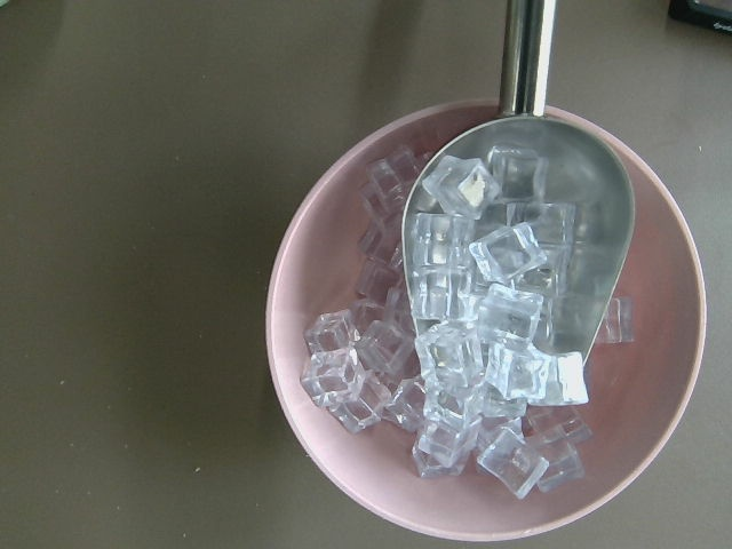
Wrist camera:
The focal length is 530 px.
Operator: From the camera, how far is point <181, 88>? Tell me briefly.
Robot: The range from the camera to point <181, 88> is 317 millimetres.
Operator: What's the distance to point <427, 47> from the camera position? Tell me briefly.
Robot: The distance between the lens and point <427, 47> is 325 millimetres.
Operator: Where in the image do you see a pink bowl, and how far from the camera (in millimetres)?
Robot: <343, 229>, 289 millimetres
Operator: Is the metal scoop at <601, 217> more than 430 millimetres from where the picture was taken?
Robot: no
